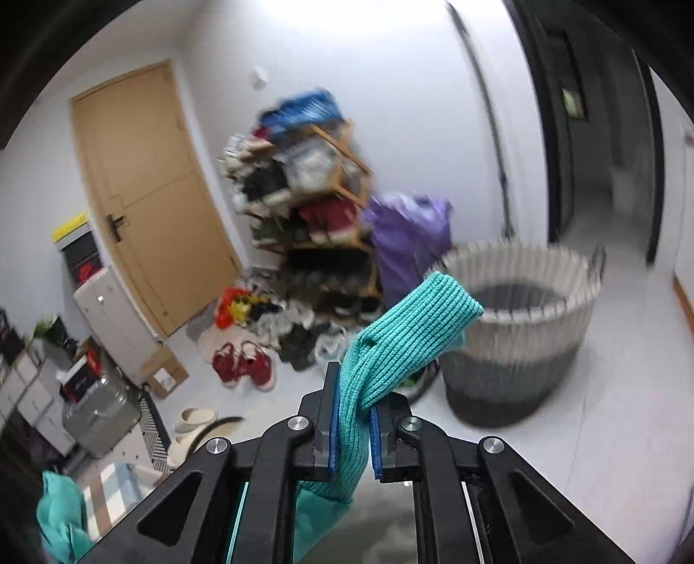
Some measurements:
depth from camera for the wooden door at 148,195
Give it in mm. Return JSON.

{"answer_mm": 1264}

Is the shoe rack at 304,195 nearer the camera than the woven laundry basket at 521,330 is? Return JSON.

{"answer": false}

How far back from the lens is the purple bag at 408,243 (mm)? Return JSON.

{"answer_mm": 727}

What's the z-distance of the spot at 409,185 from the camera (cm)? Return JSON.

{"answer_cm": 85.5}

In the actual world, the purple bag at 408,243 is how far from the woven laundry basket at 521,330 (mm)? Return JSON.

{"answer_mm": 403}

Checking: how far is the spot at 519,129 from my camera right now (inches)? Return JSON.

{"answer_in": 21.2}

